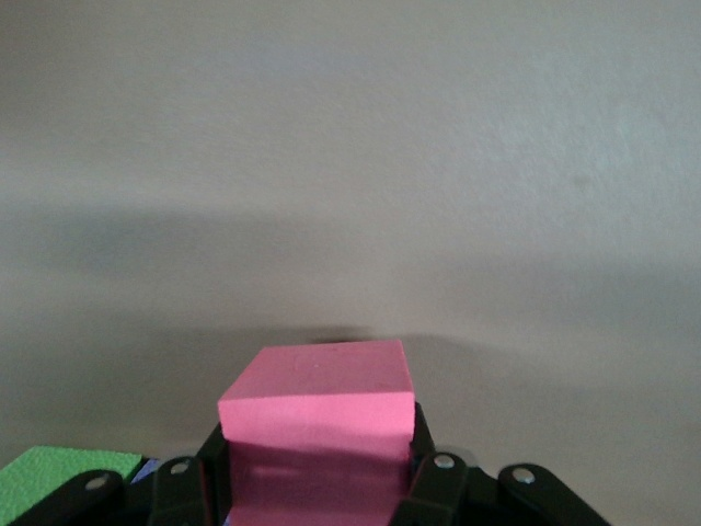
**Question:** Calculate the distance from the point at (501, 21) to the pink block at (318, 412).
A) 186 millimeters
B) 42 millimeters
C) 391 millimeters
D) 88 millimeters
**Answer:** A

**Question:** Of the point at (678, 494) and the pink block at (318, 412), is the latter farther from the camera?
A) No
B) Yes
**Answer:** A

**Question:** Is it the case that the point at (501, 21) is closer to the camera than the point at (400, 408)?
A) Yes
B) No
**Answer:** B

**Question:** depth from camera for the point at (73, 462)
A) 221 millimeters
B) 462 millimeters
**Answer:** A

